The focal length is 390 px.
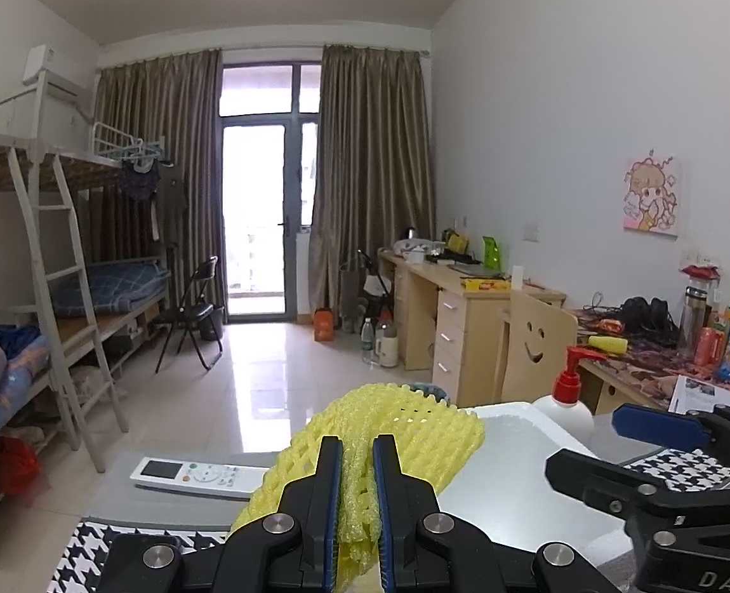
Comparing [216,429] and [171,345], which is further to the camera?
[171,345]

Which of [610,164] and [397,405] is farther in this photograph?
[610,164]

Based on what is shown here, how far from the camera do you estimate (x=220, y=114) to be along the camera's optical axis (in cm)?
334.6

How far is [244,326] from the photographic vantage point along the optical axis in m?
3.60

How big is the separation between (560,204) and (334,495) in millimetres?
2043

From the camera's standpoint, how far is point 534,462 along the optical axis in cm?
25.6

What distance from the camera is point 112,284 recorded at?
103.98 inches

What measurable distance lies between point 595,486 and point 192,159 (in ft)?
12.37

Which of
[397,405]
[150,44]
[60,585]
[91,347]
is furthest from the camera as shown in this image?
[150,44]

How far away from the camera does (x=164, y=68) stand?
9.741 feet

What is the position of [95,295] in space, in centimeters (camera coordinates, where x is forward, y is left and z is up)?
(247.7, 204.7, 7.2)

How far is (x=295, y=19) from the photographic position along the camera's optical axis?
311.2 centimetres

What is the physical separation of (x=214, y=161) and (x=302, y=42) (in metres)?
1.46

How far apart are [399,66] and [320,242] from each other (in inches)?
76.33

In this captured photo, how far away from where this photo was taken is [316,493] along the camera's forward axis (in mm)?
87

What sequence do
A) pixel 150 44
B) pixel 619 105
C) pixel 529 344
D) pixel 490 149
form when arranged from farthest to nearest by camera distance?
pixel 150 44 > pixel 490 149 > pixel 619 105 > pixel 529 344

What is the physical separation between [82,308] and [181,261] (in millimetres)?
1185

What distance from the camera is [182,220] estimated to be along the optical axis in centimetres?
325.1

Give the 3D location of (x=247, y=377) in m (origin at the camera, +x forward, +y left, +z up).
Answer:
(2.461, 0.774, -0.524)

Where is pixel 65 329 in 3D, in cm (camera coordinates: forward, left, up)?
(178.8, 174.1, -13.3)

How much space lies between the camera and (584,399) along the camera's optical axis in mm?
969

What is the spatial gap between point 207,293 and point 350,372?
167.6 centimetres
